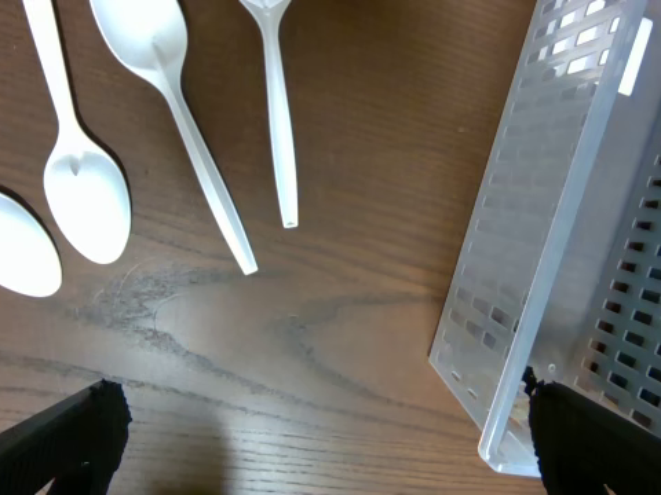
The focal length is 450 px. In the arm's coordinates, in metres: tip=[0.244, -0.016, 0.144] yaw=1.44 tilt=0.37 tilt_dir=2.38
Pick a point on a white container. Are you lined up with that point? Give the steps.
White container: pixel (606, 288)
Going straight down, the gripper lands at: (257, 264)
Error right in the picture ≈ 0.224 m
Error up in the picture ≈ -0.022 m
Picture right, in the arm's axes = (cos(yaw), sin(yaw)) = (cos(1.44), sin(1.44)) = (0.130, 0.991)
Picture up, in the arm's axes = (-sin(yaw), cos(yaw)) = (-0.991, 0.130)
Move = error right · picture right + error up · picture up = 0.224 · (0.130, 0.991) + (-0.022) · (-0.991, 0.130) = (0.051, 0.219) m
Target = tip + move = (0.244, -0.016) + (0.051, 0.219) = (0.295, 0.203) m
Length of the move = √(0.051² + 0.219²) = 0.225 m
Lined up (within 0.02 m)? 0.225 ≥ 0.02, so no
